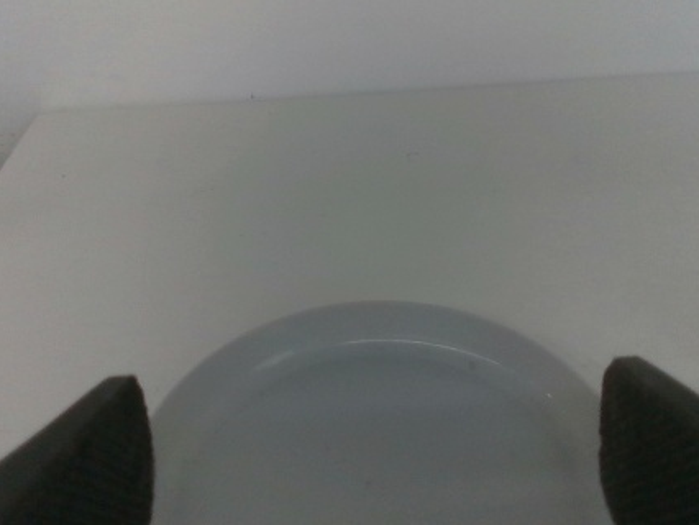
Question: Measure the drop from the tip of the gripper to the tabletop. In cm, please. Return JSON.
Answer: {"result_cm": 14.4}

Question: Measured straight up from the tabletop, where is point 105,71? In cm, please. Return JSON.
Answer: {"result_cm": 3.5}

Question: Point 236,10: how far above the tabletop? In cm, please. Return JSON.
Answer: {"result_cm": 7.9}

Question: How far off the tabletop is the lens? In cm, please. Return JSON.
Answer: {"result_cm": 23.1}

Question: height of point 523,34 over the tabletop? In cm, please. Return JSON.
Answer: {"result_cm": 4.6}

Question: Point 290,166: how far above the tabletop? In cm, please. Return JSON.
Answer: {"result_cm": 0.0}

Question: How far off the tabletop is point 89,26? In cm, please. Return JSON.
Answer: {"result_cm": 7.2}

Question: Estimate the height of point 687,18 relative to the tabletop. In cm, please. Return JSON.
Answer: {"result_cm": 5.1}

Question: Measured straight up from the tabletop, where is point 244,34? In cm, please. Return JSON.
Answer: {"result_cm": 5.9}

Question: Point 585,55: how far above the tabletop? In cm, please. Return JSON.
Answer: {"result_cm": 2.5}

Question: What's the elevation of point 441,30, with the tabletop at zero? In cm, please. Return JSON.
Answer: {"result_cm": 5.3}

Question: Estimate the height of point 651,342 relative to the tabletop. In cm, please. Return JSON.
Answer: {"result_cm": 0.0}

